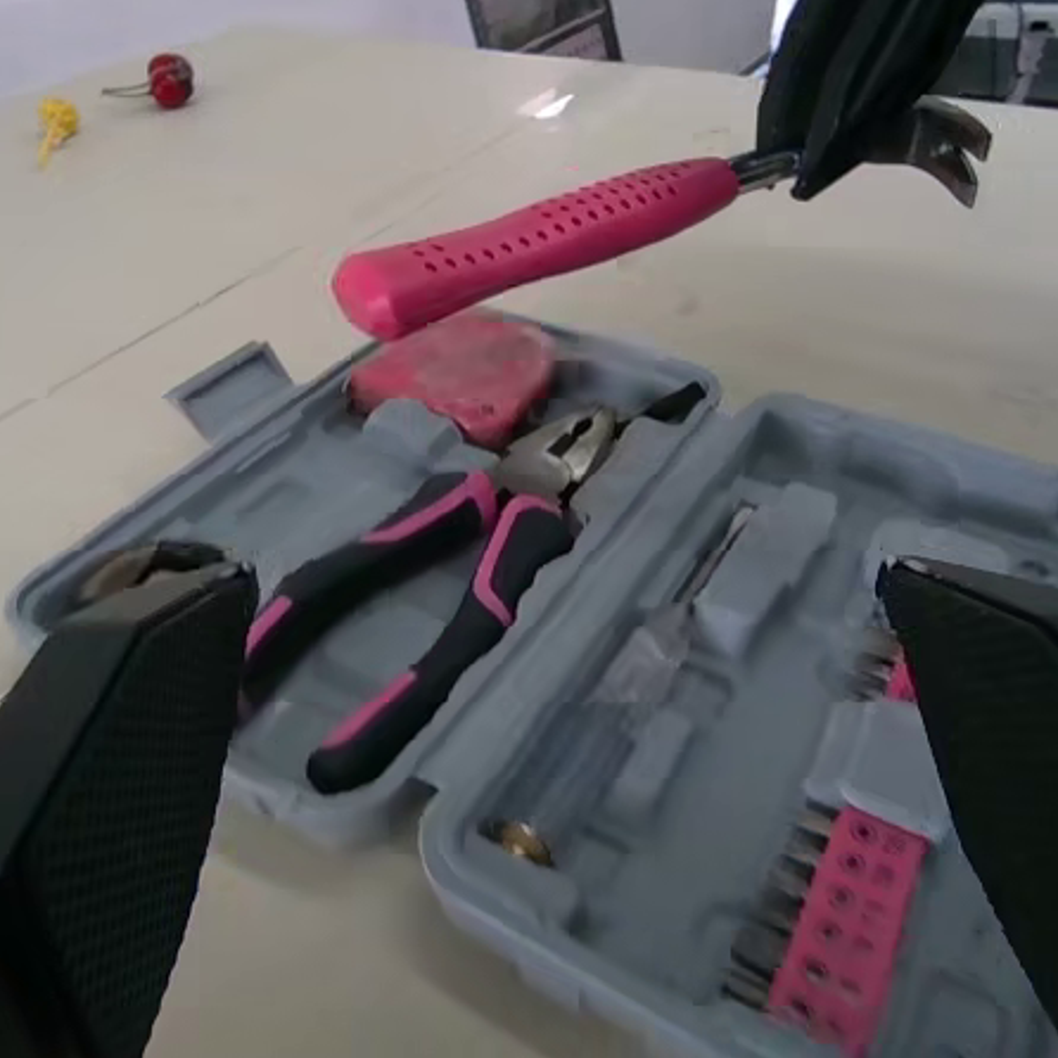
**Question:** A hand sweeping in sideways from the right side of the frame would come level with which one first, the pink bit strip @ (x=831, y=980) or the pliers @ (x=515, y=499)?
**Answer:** the pink bit strip

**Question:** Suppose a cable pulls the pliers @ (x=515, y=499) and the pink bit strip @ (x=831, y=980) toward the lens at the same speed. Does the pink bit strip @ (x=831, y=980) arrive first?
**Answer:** yes

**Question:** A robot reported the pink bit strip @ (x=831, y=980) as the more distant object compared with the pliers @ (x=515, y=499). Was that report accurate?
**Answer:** no

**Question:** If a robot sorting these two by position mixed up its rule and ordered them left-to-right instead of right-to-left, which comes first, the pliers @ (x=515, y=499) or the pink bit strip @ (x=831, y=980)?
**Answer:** the pliers

